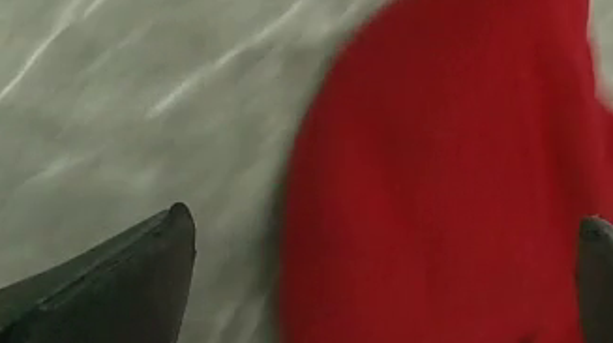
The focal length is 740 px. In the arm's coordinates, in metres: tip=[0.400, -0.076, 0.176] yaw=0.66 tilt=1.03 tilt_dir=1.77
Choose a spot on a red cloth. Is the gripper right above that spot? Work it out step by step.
Red cloth: pixel (458, 147)
Where the gripper would land: (149, 185)
Gap right in the image ≈ 0.107 m
Gap up in the image ≈ 0.016 m
Image right, in the arm's axes = (cos(yaw), sin(yaw)) = (cos(0.66), sin(0.66)) = (0.790, 0.613)
Image up, in the arm's axes = (-sin(yaw), cos(yaw)) = (-0.613, 0.790)
Move = gap right × image right + gap up × image up = 0.107 × (0.790, 0.613) + 0.016 × (-0.613, 0.790) = (0.075, 0.078) m
New position = tip + move = (0.400, -0.076) + (0.075, 0.078) = (0.475, 0.002) m
Distance to move = √(0.075² + 0.078²) = 0.108 m
Lined up (within 0.02 m)? 0.108 ≥ 0.02, so no
